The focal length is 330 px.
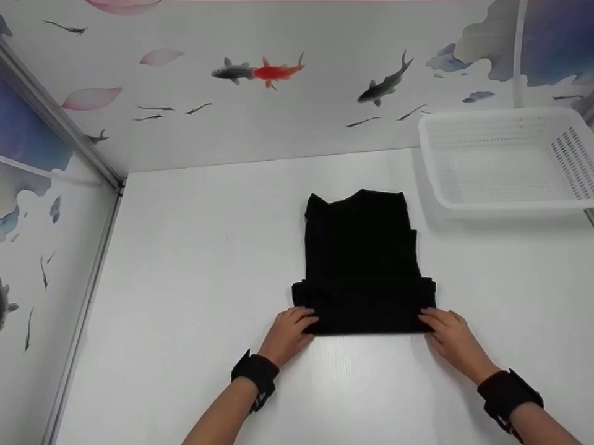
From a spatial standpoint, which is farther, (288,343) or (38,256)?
(38,256)

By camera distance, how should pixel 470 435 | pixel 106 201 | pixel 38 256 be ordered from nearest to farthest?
pixel 470 435 → pixel 38 256 → pixel 106 201

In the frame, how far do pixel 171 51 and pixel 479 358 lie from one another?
2.537 feet

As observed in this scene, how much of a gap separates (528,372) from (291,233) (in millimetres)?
520

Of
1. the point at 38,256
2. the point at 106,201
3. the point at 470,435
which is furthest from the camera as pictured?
the point at 106,201

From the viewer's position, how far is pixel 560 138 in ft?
2.554

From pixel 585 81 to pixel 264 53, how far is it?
27.48 inches

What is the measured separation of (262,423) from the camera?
1.915 ft

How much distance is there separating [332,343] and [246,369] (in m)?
0.188

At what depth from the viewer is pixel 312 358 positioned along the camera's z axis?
0.629 m

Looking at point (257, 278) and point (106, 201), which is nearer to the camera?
point (257, 278)

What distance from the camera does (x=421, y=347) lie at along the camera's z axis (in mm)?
636

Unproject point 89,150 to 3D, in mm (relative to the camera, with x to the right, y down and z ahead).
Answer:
(-526, -182, 814)

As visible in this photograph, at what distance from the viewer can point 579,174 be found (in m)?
0.729

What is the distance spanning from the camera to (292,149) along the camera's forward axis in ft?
2.789

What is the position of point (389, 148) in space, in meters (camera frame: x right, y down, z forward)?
(0.230, -0.185, 0.828)

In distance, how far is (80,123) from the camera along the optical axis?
757mm

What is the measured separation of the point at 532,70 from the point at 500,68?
0.242ft

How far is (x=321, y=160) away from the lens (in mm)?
881

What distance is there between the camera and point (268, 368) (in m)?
0.544

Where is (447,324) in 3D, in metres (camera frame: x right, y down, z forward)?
(0.261, 0.177, 0.581)

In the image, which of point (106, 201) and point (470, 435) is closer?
point (470, 435)

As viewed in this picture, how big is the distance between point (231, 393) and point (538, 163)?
0.835 m
